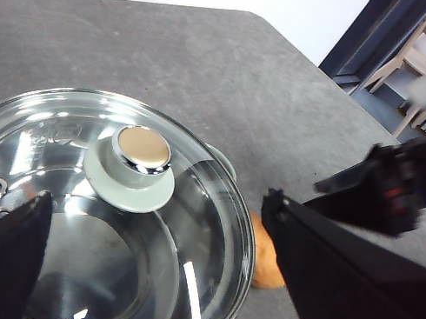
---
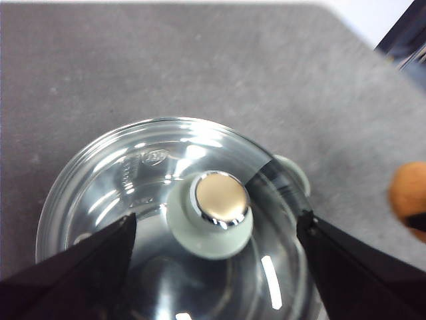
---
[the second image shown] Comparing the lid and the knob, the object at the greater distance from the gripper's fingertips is the lid.
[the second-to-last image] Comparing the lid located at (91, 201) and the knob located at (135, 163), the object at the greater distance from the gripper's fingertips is the lid.
